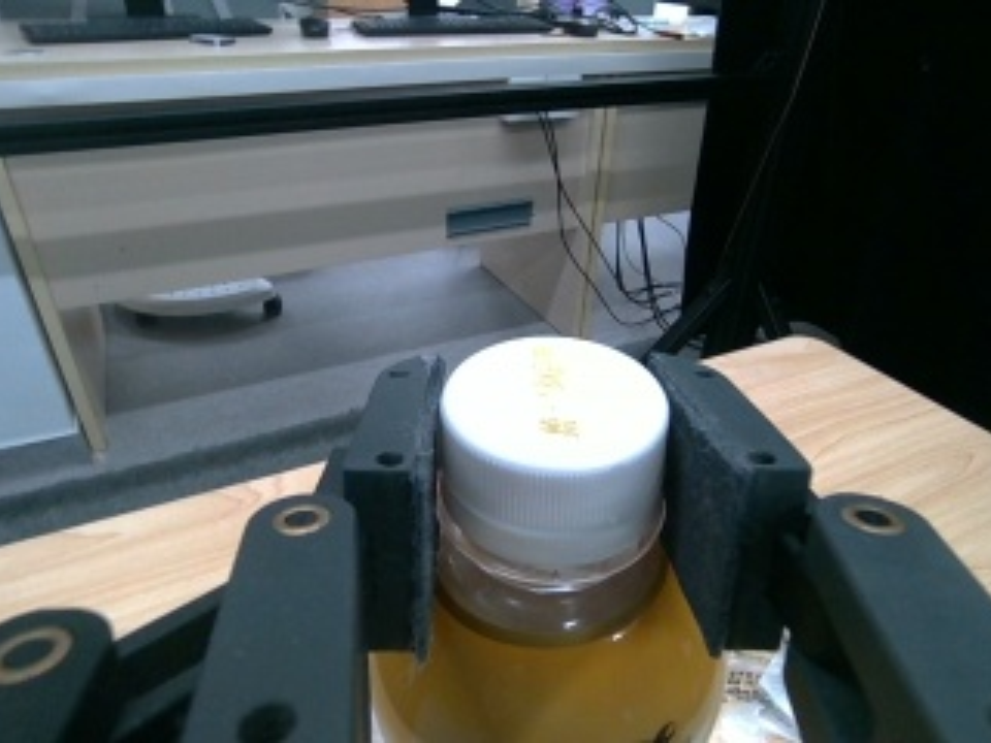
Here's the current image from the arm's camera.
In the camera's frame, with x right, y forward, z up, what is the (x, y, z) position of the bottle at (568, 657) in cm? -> (1.1, 7.8, -3.3)
